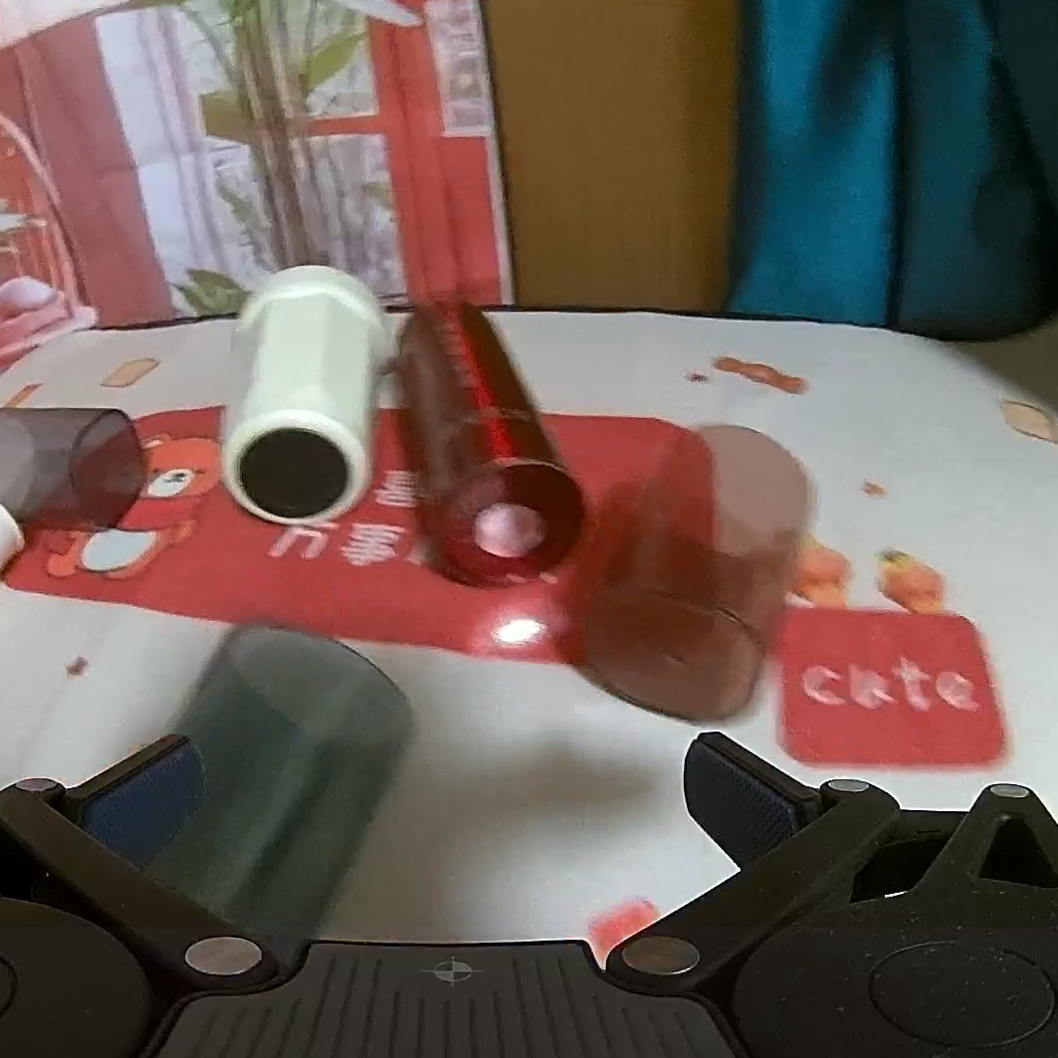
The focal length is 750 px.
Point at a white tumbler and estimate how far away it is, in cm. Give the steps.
Location: (316, 332)
Edge pixels: (237, 386), (375, 404)
Size in the image = √((375 − 237)² + (404 − 386)²) = 139 px
Real size ≈ 6.7 cm
Depth = focal length × real size / size in the image = 750 × 6.7 / 139 = 36.2 cm
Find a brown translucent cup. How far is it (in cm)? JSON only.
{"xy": [691, 583], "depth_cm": 21.9}
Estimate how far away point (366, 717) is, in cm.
26.7
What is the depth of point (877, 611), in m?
0.27
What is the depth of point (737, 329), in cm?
46.6
